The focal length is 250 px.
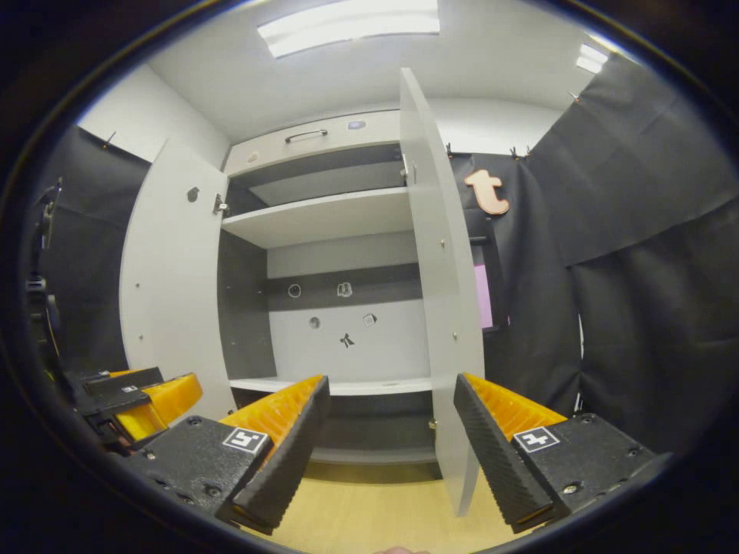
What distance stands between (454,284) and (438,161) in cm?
12.8

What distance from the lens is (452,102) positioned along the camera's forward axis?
45.16 inches

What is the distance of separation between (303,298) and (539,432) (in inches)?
27.77

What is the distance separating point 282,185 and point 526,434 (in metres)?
0.74

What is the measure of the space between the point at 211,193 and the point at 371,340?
610mm

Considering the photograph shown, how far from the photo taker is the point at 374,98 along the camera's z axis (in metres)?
0.44

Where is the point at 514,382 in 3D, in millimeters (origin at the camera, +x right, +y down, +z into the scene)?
(576, 480, 779)

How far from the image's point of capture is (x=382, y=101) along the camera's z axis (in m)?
0.45

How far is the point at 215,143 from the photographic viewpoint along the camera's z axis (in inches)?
18.11

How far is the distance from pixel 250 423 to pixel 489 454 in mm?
108

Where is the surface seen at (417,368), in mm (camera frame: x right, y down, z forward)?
(133, 295, 641)

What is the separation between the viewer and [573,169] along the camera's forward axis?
63.5 centimetres

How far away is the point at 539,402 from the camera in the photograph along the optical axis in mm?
733

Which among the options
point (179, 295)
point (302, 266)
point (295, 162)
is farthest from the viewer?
point (302, 266)

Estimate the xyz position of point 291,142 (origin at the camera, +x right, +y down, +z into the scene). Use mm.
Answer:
(-205, -385, 515)

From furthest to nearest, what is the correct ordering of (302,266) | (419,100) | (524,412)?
(302,266), (419,100), (524,412)

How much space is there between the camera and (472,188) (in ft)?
3.17

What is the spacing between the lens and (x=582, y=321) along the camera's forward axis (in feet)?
2.34

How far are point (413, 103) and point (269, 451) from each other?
37.2cm

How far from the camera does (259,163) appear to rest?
51.3 cm

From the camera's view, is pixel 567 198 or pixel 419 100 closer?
pixel 419 100

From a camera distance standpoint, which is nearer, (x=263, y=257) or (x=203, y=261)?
(x=203, y=261)
